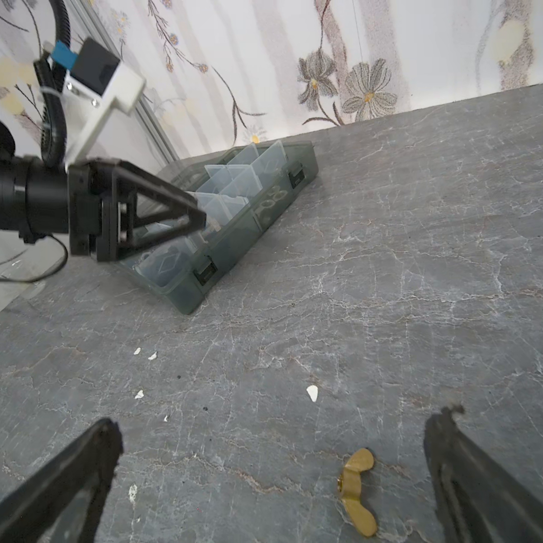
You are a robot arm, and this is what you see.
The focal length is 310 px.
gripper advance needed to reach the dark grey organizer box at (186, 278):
243 millimeters
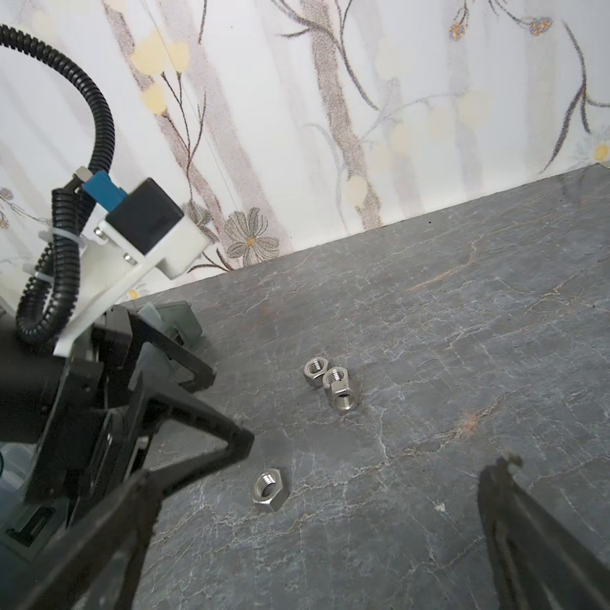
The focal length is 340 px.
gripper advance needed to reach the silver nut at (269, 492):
107 millimeters
